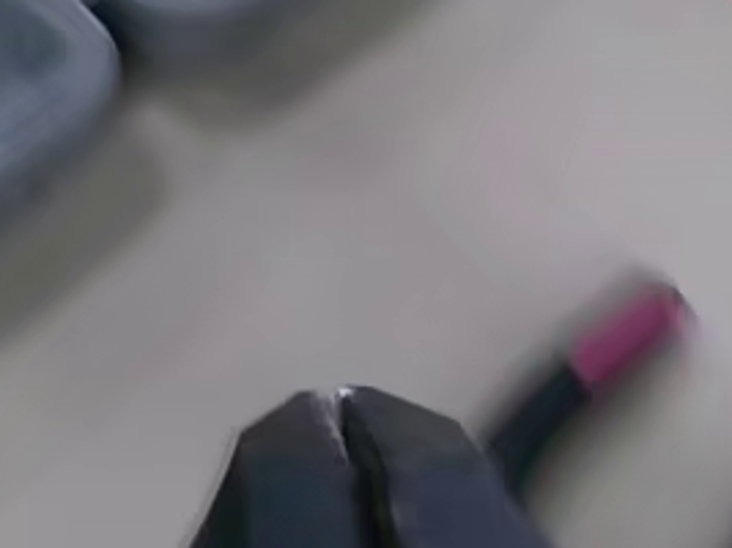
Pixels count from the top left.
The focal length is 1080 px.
- Which is nearest the camera out of the spot at (393, 20) and the pliers located at (604, 352)?
- the pliers located at (604, 352)
- Which is nearest the camera out of the spot at (678, 341) and the spot at (220, 513)?
- the spot at (220, 513)
- Which is nearest the camera out of the spot at (393, 78) and the spot at (464, 535)?
- the spot at (464, 535)
- How far off is the spot at (220, 513) from the spot at (667, 352)? Measure in inches. A rough figure will do. Spell it out.
- five inches
- What depth would a depth sensor at the camera report for the spot at (667, 352)? Measure in inches. A rough figure will do. Spell it out.
- eight inches
